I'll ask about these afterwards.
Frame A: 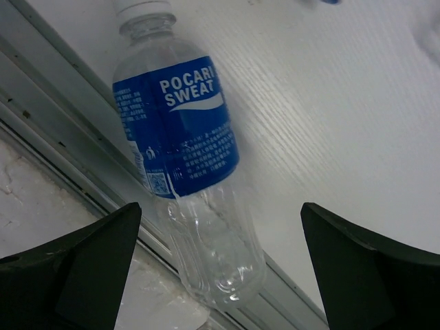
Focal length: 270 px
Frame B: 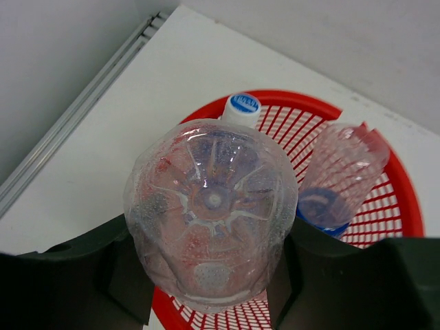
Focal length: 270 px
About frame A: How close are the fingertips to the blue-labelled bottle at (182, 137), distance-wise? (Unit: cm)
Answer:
4.4
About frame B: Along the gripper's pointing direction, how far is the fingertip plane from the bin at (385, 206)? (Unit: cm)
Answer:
5.9
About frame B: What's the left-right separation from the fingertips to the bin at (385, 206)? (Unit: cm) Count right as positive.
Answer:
17.2
